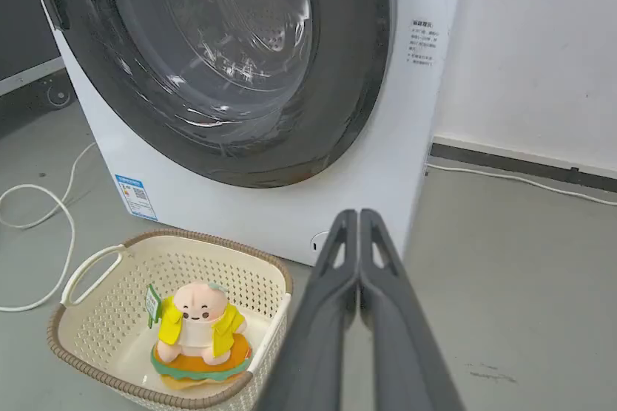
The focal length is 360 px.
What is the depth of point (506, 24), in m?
0.815
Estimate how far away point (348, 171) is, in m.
0.530
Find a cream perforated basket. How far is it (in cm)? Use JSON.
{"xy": [103, 338], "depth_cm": 53.7}
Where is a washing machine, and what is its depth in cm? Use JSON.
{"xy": [254, 44], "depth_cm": 50.2}
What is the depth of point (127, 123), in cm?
56.2
